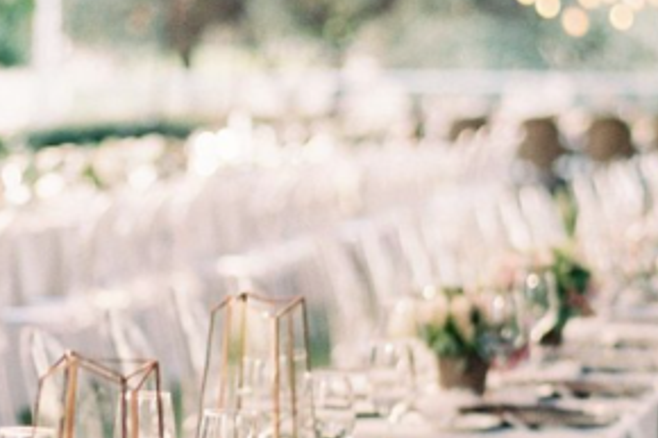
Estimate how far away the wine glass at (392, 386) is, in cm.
596.1
